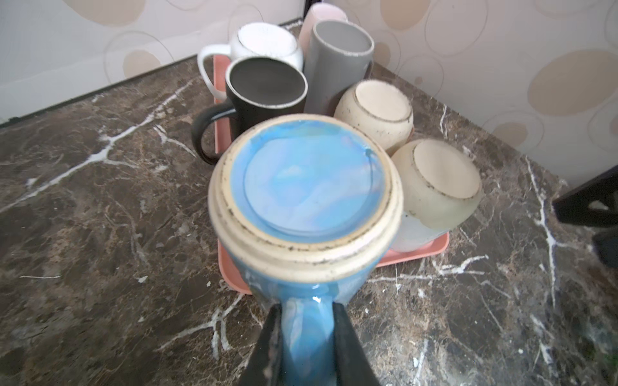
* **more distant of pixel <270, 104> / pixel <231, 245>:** Pixel <270, 104>
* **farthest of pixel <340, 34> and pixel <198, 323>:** Pixel <340, 34>
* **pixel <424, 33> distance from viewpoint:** 45.9 centimetres
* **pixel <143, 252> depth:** 20.5 centimetres
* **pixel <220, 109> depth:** 19.7 centimetres
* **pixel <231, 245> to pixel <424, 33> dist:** 57.9 centimetres
